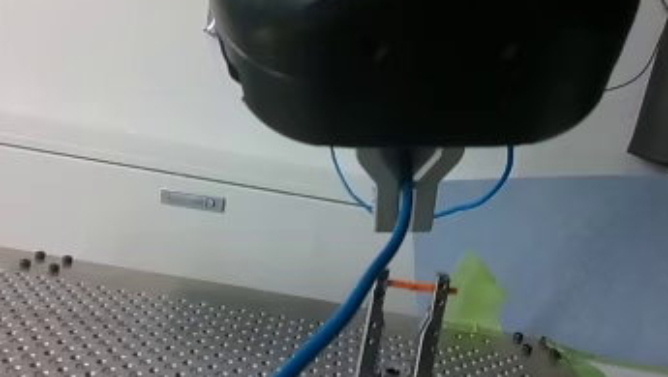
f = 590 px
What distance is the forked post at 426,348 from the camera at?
23.9 cm.
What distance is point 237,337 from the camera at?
53.5 cm.
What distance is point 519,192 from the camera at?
104.3 cm.
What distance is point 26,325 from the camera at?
49.7 cm.
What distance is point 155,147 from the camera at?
122.3 cm.
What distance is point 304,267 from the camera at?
108.2 cm.
